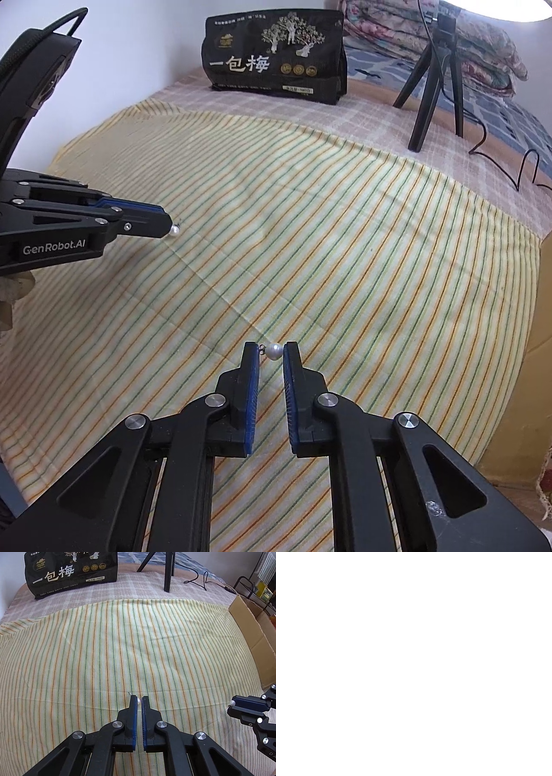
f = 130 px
* **distance between the black tripod @ (167, 564) and the striped cloth @ (97, 652) (cm):** 27.8
* **camera depth of the black printed bag @ (72, 568) (cm):** 20.1
* **the striped cloth @ (97, 652) depth value (cm):** 16.2
* **which farther the surface at (41, 657) vs the black tripod @ (167, 564):** black tripod @ (167, 564)
* **depth of the surface at (211, 655) (cm):** 18.4
* **farther from lens, the surface at (229, 604) or the surface at (105, 717):** surface at (229, 604)
